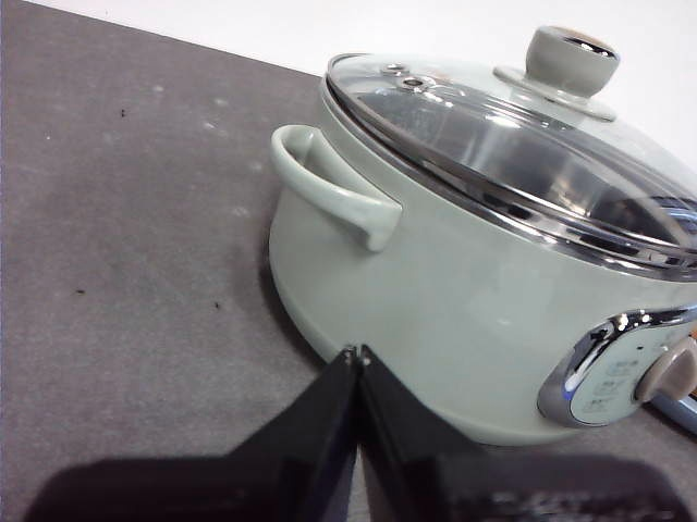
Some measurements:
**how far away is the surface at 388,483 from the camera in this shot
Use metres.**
0.084 m.

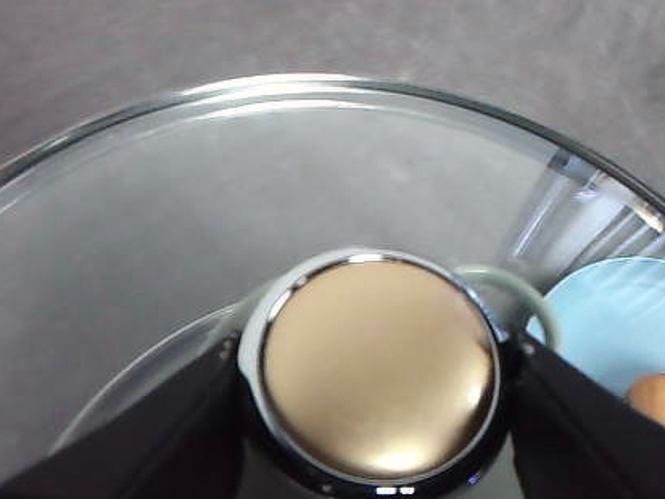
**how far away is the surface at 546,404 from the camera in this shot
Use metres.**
0.101 m.

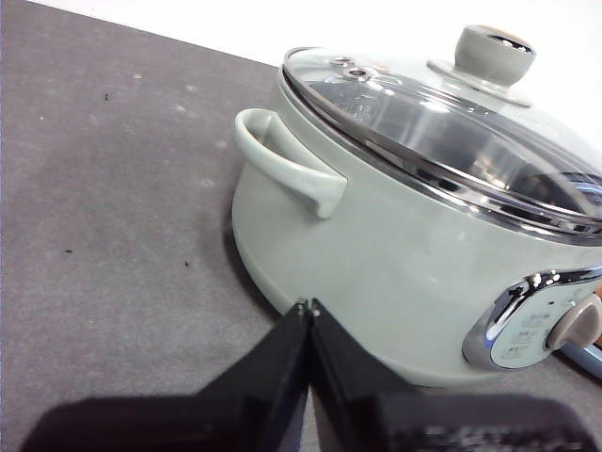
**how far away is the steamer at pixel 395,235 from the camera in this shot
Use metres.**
0.202 m.

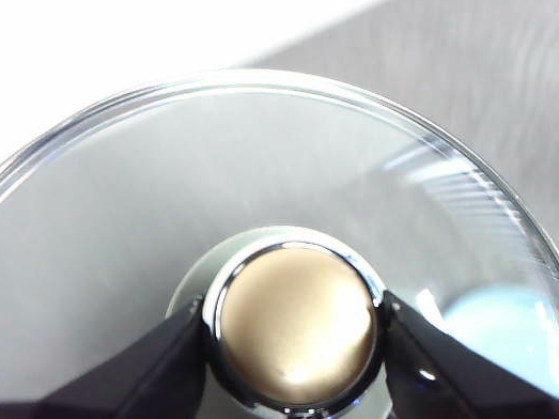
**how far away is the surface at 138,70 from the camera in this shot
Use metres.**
0.681 m.

